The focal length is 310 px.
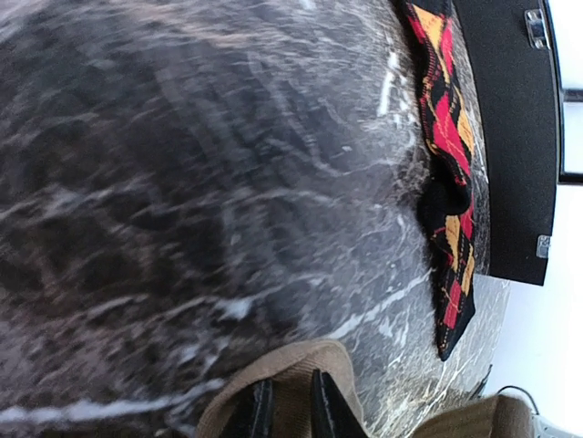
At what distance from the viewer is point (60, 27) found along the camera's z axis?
46mm

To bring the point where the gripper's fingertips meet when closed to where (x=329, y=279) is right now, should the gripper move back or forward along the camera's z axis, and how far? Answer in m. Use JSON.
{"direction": "forward", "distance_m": 0.020}

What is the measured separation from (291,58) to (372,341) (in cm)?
12.9

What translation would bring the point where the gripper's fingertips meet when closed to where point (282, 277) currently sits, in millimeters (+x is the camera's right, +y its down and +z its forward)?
(-3, -36, 5)

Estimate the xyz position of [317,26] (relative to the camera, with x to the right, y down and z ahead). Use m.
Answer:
(0.012, -0.068, 0.095)

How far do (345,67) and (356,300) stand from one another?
0.309 ft

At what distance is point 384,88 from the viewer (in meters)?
0.125

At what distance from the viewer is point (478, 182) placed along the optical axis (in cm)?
24.6

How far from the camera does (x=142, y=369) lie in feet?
0.224

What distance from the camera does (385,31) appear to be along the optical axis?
0.124 meters

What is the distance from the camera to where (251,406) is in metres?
0.070

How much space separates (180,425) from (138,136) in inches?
3.21

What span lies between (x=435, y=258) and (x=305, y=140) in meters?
0.136

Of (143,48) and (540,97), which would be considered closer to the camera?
(143,48)

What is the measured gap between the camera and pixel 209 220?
0.256ft

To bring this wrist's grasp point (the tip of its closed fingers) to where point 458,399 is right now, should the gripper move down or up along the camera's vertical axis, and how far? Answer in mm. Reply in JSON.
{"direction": "down", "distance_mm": 210}

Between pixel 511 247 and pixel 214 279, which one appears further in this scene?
pixel 511 247

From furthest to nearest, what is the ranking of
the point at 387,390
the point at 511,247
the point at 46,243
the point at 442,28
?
the point at 511,247 → the point at 387,390 → the point at 442,28 → the point at 46,243

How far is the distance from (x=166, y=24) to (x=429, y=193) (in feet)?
0.483

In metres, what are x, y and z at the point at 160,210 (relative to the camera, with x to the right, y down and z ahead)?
(-0.029, -0.002, 0.069)

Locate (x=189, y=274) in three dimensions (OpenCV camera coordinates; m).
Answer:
(-0.024, 0.014, 0.076)

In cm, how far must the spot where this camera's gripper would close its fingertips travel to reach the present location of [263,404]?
2.4

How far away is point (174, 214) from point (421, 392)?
9.84 inches

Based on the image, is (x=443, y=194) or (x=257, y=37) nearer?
(x=257, y=37)

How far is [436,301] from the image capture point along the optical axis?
0.200m

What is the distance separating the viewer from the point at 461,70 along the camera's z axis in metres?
0.202

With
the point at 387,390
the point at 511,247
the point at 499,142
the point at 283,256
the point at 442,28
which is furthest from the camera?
the point at 511,247
